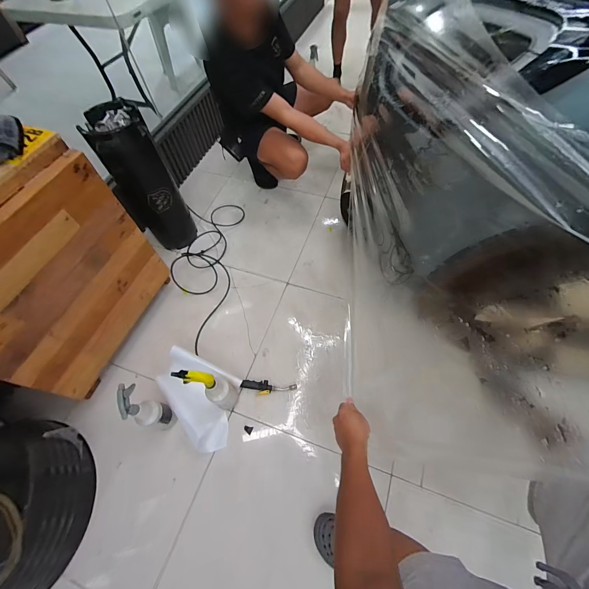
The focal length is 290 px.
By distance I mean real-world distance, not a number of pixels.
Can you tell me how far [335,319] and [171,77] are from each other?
2248 millimetres

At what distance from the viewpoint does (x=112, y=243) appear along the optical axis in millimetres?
984

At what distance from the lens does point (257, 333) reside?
48.44 inches

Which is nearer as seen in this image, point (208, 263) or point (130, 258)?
point (130, 258)

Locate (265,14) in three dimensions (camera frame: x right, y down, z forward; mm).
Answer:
(-109, -1036, 1070)

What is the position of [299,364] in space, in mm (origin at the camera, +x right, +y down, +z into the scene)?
(19, 286, 1171)

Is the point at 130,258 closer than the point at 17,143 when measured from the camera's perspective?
No

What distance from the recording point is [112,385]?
1.12m

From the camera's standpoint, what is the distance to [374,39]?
0.76 m

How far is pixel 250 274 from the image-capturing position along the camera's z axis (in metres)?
1.36

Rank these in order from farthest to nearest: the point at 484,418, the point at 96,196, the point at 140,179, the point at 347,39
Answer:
1. the point at 347,39
2. the point at 140,179
3. the point at 484,418
4. the point at 96,196

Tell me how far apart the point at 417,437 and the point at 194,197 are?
1.70 m

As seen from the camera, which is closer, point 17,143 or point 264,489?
point 17,143

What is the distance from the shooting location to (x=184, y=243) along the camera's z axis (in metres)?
1.47

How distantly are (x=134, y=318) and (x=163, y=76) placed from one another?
1977 mm

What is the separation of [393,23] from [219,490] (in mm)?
1449

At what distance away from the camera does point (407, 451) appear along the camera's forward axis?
981 mm

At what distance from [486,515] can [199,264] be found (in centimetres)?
134.3

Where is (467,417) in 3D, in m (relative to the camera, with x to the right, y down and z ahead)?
(0.587, 0.418, 0.979)

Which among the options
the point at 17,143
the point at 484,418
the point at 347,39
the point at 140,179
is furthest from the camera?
the point at 347,39

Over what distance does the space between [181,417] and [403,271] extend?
1.01 m

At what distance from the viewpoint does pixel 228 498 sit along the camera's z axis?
100.4 centimetres

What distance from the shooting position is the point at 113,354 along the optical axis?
1117mm
